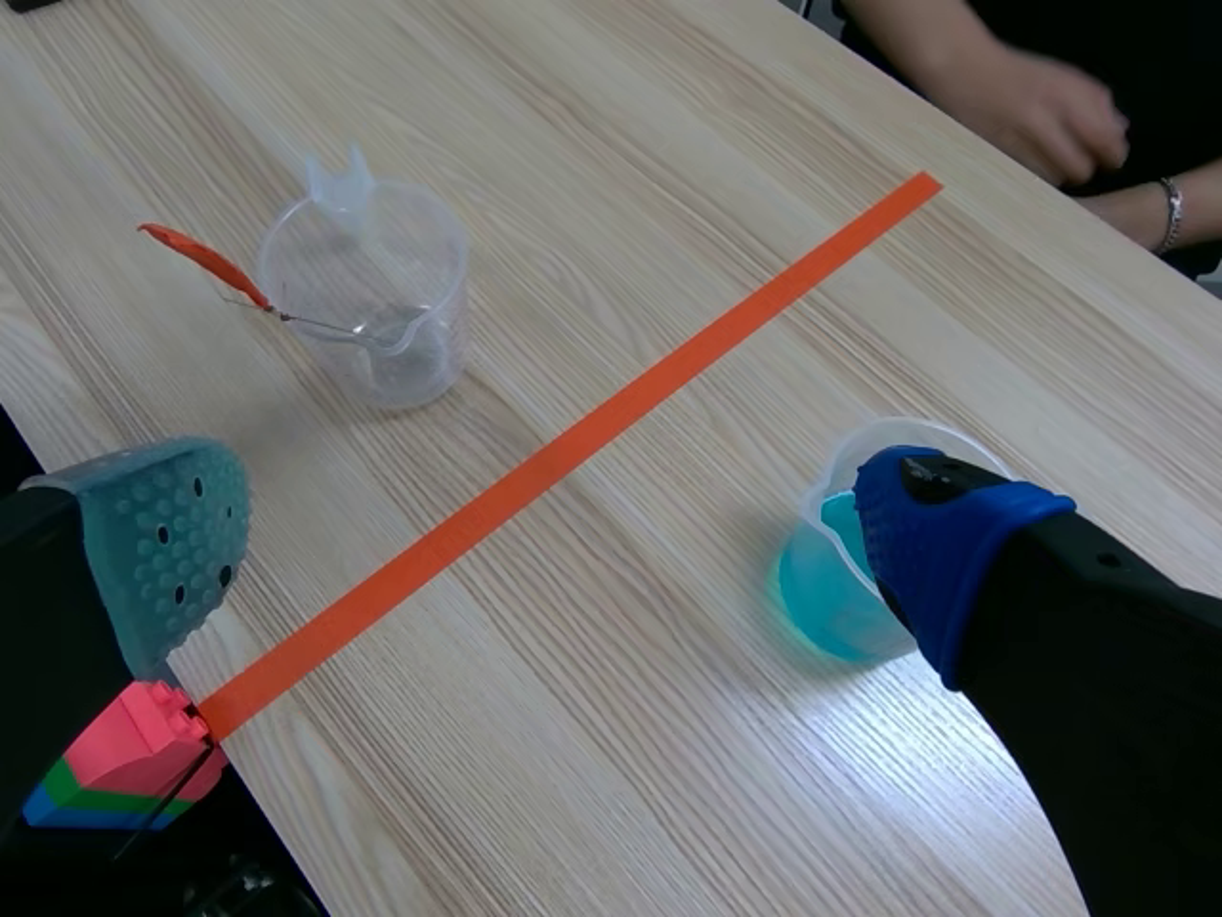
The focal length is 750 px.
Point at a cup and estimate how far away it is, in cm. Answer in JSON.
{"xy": [363, 258], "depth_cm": 39.8}
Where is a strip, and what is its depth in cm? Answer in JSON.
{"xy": [319, 639], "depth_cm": 34.6}
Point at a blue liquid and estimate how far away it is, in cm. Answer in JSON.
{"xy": [833, 610], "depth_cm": 32.1}
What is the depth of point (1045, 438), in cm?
42.7
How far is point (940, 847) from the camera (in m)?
0.326
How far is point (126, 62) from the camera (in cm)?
50.7
